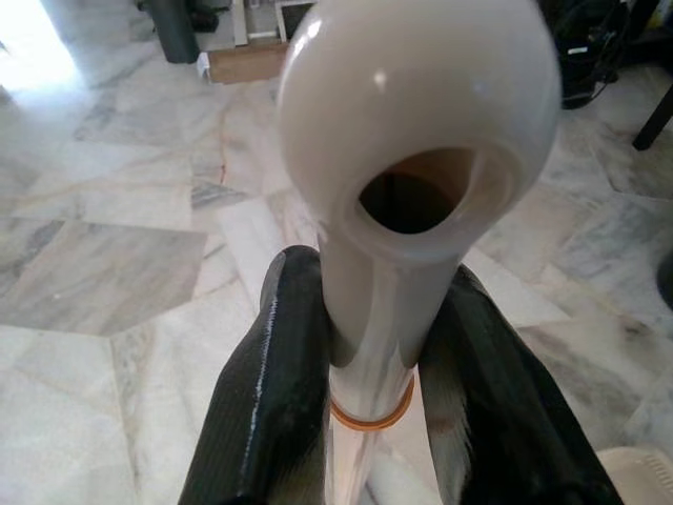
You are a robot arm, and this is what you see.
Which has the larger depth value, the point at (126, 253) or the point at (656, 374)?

The point at (126, 253)

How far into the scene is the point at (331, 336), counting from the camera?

Around 80 millimeters

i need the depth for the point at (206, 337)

Around 903 millimeters

